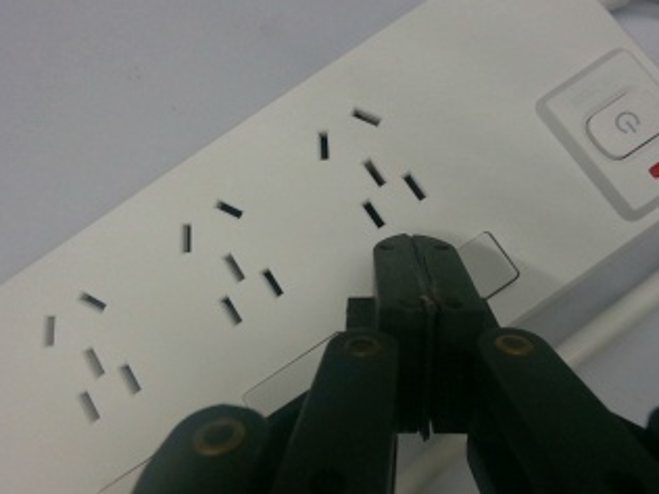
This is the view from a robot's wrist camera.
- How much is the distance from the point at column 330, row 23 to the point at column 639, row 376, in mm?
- 147 mm
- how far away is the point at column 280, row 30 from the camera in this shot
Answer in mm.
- 160 mm
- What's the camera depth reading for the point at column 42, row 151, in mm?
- 170 mm
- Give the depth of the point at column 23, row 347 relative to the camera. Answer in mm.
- 130 mm
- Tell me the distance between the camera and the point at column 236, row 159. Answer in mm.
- 127 mm
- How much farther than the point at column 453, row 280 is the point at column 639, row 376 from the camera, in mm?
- 39 mm
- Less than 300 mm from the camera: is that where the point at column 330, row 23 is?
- yes
